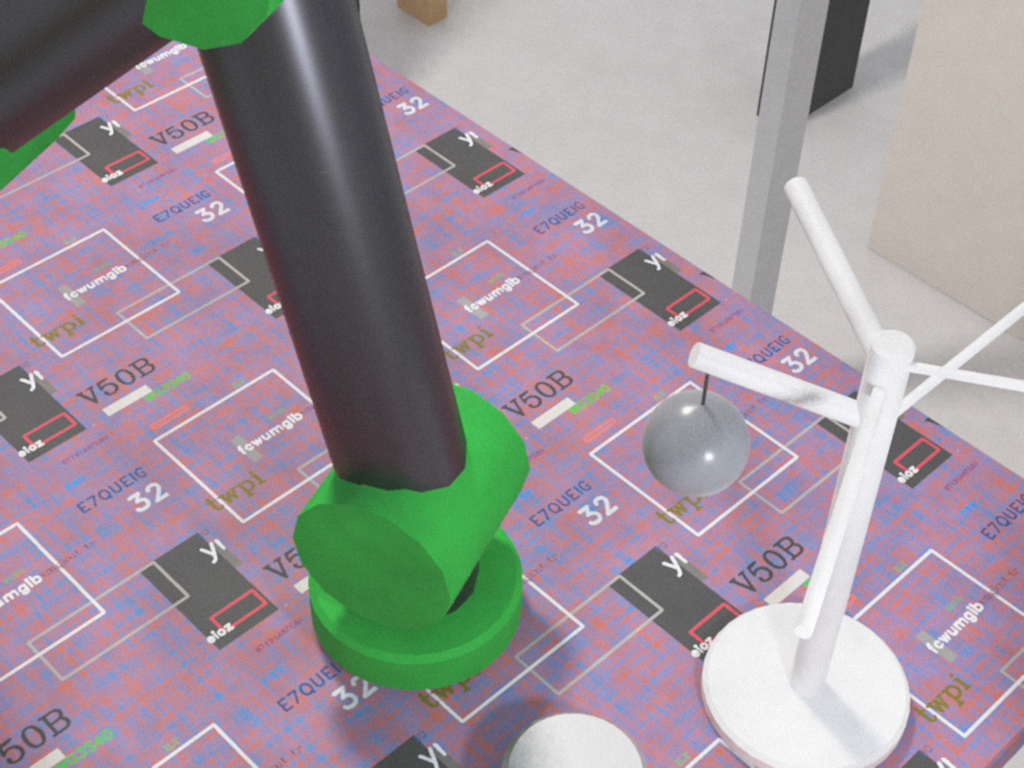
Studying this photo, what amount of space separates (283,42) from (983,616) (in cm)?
60.3

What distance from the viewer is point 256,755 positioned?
100.2cm

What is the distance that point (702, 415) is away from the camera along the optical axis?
0.861m

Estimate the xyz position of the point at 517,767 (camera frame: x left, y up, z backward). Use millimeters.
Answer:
(-3, -219, -961)

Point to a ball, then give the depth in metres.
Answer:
[695,443], 0.857 metres

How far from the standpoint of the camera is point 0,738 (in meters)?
1.006

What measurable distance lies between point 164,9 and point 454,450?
12.52 inches

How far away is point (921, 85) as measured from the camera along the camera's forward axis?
250.9 centimetres

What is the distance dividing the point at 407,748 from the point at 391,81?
690 mm

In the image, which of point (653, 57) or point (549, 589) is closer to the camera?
point (549, 589)

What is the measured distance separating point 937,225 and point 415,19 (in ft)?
3.679

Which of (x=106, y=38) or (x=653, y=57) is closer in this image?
(x=106, y=38)

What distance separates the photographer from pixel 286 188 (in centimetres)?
82.3

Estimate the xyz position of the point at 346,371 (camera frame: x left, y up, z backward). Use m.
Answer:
(0.088, 0.007, -0.896)

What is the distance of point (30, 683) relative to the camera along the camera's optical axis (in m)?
1.034

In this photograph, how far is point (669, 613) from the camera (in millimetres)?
1085

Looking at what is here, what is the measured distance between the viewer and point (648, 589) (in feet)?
3.603

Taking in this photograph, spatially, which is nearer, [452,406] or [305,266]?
[305,266]
